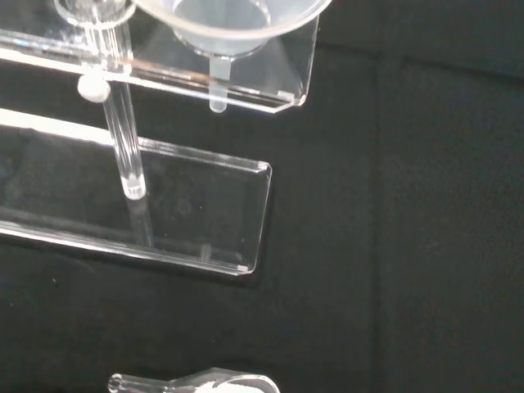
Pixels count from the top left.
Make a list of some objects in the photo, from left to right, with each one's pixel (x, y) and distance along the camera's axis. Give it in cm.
- clear acrylic rack: [113, 190]; 37.7 cm
- clear glass tube: [118, 107]; 28.1 cm

